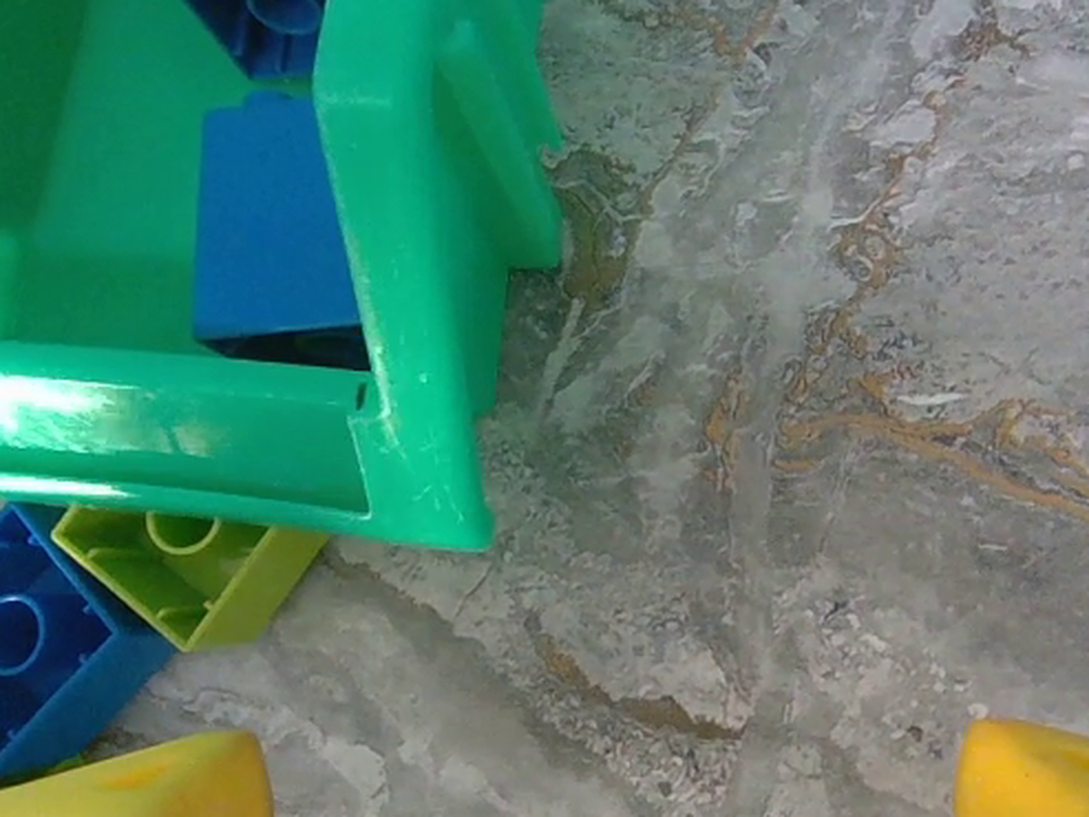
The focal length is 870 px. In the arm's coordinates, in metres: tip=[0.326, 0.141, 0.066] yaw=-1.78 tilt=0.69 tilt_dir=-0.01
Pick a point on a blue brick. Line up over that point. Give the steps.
Blue brick: pixel (275, 292)
Going straight down, the gripper lands at: (663, 728)
Offset right in the picture: about -0.052 m
Offset up in the picture: about 0.065 m
Picture right, in the arm's axes = (cos(yaw), sin(yaw)) = (cos(-1.78), sin(-1.78)) = (-0.208, -0.978)
Picture up, in the arm's axes = (-sin(yaw), cos(yaw)) = (0.978, -0.208)
Move = offset right * picture right + offset up * picture up = -0.052 * (-0.208, -0.978) + 0.065 * (0.978, -0.208) = (0.074, 0.037) m
Target = tip + move = (0.326, 0.141) + (0.074, 0.037) = (0.400, 0.178) m
Distance to move = sqrt(0.074^2 + 0.037^2) = 0.083 m
Lined up to begin with (within 0.02 m)? 0.083 >= 0.02, so no
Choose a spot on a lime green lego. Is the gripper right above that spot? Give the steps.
Lime green lego: pixel (206, 579)
Going straight down, the gripper lands at: (663, 728)
Offset right in the picture: about -0.074 m
Offset up in the picture: about 0.025 m
Picture right, in the arm's axes = (cos(yaw), sin(yaw)) = (cos(-1.78), sin(-1.78)) = (-0.208, -0.978)
Picture up, in the arm's axes = (-sin(yaw), cos(yaw)) = (0.978, -0.208)
Move = offset right * picture right + offset up * picture up = -0.074 * (-0.208, -0.978) + 0.025 * (0.978, -0.208) = (0.040, 0.067) m
Target = tip + move = (0.326, 0.141) + (0.040, 0.067) = (0.366, 0.208) m
Distance to move = sqrt(0.040^2 + 0.067^2) = 0.078 m
Lined up (within 0.02 m)? 0.078 >= 0.02, so no
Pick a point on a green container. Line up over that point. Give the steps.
Green container: pixel (58, 78)
Going straight down, the gripper lands at: (663, 728)
Offset right in the picture: about -0.119 m
Offset up in the picture: about 0.129 m
Picture right, in the arm's axes = (cos(yaw), sin(yaw)) = (cos(-1.78), sin(-1.78)) = (-0.208, -0.978)
Picture up, in the arm's axes = (-sin(yaw), cos(yaw)) = (0.978, -0.208)
Move = offset right * picture right + offset up * picture up = -0.119 * (-0.208, -0.978) + 0.129 * (0.978, -0.208) = (0.151, 0.090) m
Target = tip + move = (0.326, 0.141) + (0.151, 0.090) = (0.477, 0.231) m
Distance to move = sqrt(0.151^2 + 0.090^2) = 0.176 m
Lined up to begin with (within 0.02 m)? 0.176 >= 0.02, so no
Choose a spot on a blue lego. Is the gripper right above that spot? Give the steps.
Blue lego: pixel (18, 650)
Going straight down, the gripper lands at: (663, 728)
Offset right in the picture: about -0.105 m
Offset up in the picture: about 0.014 m
Picture right, in the arm's axes = (cos(yaw), sin(yaw)) = (cos(-1.78), sin(-1.78)) = (-0.208, -0.978)
Picture up, in the arm's axes = (-sin(yaw), cos(yaw)) = (0.978, -0.208)
Move = offset right * picture right + offset up * picture up = -0.105 * (-0.208, -0.978) + 0.014 * (0.978, -0.208) = (0.036, 0.100) m
Target = tip + move = (0.326, 0.141) + (0.036, 0.100) = (0.362, 0.241) m
Distance to move = sqrt(0.036^2 + 0.100^2) = 0.106 m
Lined up (within 0.02 m)? 0.106 >= 0.02, so no
